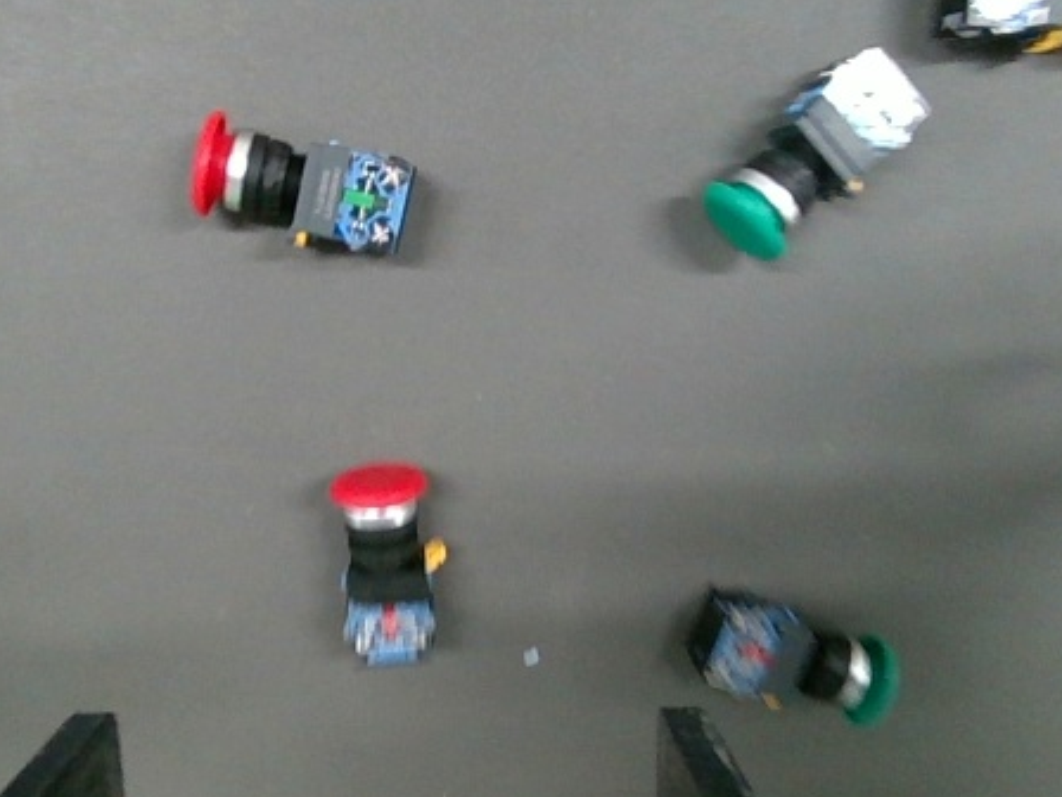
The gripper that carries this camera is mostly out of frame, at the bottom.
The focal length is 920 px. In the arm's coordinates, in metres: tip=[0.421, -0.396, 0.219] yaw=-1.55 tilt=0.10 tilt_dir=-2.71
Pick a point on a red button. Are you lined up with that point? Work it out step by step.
Red button: pixel (380, 556)
Spot straight below the gripper: (403, 493)
Offset right in the image: about -0.010 m
Offset up in the image: about -0.026 m
Image right, in the arm's axes = (cos(yaw), sin(yaw)) = (cos(-1.55), sin(-1.55)) = (0.021, -1.000)
Image up, in the arm's axes = (-sin(yaw), cos(yaw)) = (1.000, 0.021)
Move = offset right * image right + offset up * image up = -0.010 * (0.021, -1.000) + (-0.026) * (1.000, 0.021) = (-0.026, 0.009) m
Goal = tip + move = (0.421, -0.396) + (-0.026, 0.009) = (0.395, -0.387) m
Length of the move = sqrt((-0.026)^2 + 0.009^2) = 0.028 m
Lined up (within 0.02 m)? 0.028 >= 0.02, so no
